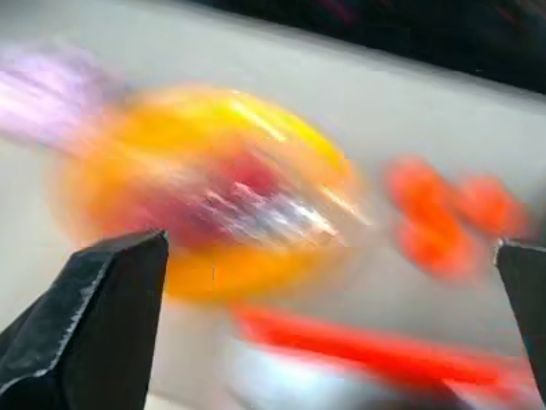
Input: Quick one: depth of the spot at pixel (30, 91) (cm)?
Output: The camera is separated from the spot at pixel (30, 91) by 41.7 centimetres.
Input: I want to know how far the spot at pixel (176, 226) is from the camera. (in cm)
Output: The spot at pixel (176, 226) appears at a camera distance of 34.8 centimetres.
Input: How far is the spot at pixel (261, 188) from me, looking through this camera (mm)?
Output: The spot at pixel (261, 188) lies at roughly 360 millimetres from the camera.
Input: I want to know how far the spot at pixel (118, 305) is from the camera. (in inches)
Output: The camera sees the spot at pixel (118, 305) at a depth of 2.9 inches.
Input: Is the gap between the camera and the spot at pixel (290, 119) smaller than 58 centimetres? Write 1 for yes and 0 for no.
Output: 1
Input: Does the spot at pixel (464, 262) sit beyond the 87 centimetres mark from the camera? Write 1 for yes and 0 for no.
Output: 0
